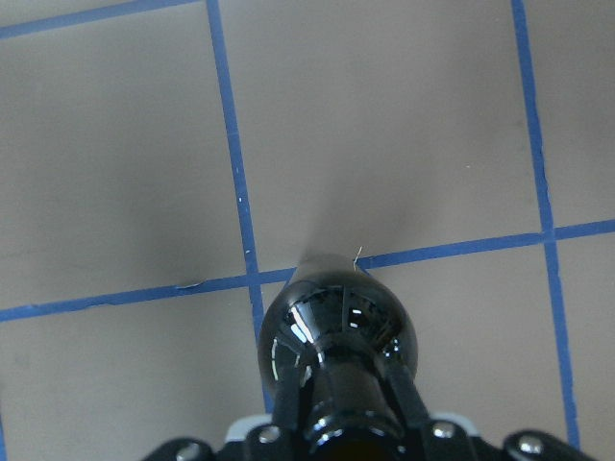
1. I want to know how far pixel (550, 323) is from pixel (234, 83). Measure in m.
approx. 0.323 metres
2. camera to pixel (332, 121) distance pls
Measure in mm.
approx. 363 millimetres
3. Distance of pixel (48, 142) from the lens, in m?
approx. 0.376 metres
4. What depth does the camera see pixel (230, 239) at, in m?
approx. 0.370 metres
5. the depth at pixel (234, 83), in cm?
approx. 36.7 centimetres
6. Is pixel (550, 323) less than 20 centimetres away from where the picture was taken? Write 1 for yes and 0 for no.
0
